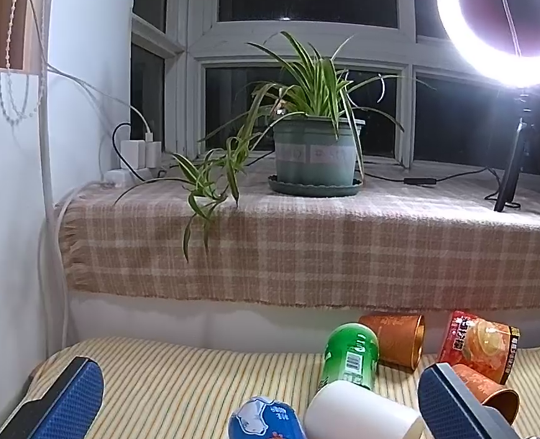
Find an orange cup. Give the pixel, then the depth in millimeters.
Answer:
[396, 338], 437 millimeters

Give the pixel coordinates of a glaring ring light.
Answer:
(509,9)

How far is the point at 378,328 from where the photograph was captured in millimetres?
459

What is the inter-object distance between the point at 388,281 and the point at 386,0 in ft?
3.292

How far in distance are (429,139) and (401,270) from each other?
84.6 centimetres

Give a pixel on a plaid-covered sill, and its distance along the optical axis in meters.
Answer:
(343,251), 0.480 meters

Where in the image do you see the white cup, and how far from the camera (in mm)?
(365, 431), 273 mm

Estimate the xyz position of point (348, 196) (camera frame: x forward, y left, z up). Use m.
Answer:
(0.562, -0.116, 0.036)

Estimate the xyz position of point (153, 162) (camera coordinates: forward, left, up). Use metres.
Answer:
(0.708, 0.221, 0.112)

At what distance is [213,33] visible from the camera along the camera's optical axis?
1109mm

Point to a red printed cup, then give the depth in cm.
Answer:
[480,347], 38.2 cm

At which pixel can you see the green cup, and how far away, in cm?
(349, 357), 38.3 cm

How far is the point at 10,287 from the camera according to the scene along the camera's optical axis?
1.347 ft

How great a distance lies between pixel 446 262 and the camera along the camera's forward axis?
47.0 cm

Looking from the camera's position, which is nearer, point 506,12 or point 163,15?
point 506,12

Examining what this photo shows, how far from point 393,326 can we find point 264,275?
7.01 inches

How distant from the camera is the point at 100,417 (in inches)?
13.61

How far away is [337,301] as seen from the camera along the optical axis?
19.46 inches

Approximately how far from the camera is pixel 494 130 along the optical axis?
1.149m

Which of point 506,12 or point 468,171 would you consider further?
point 468,171

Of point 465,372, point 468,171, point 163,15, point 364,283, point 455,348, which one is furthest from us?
point 468,171

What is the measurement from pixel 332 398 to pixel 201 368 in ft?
0.675

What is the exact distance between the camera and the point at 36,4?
40.8 centimetres
